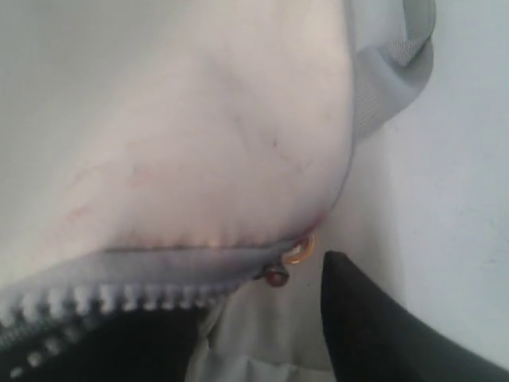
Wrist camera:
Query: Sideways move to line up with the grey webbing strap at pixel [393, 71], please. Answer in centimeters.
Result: Right by 7.7 cm.
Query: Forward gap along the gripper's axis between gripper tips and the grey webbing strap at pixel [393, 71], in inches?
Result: Approx. 5.0 in.
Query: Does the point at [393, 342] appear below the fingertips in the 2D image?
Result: Yes.
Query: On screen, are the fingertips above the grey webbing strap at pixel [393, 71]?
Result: No.
